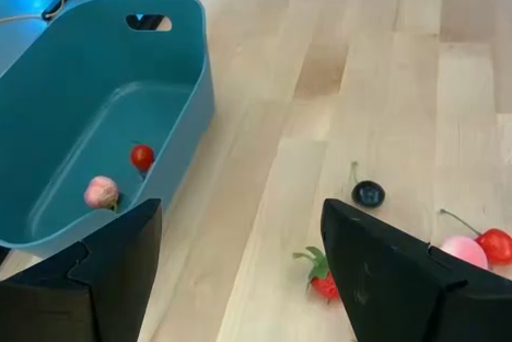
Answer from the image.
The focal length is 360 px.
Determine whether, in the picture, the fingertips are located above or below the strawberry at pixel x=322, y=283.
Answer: above
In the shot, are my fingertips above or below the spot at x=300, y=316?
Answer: above
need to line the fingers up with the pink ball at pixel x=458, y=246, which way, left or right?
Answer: right
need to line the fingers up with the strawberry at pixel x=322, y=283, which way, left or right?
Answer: right
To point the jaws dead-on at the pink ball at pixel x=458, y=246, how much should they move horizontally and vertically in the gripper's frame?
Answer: right: 16.0 cm / down: 8.5 cm
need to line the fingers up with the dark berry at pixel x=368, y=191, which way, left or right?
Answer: right
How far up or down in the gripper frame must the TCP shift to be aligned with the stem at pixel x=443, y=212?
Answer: down: 8.4 cm
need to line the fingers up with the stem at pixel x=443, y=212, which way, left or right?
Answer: right
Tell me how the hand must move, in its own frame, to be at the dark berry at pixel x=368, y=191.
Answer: right: 11.9 cm / down: 7.1 cm / forward: 16.7 cm
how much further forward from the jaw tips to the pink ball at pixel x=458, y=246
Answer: about 10.9 cm
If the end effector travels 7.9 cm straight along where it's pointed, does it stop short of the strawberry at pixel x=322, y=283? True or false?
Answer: true
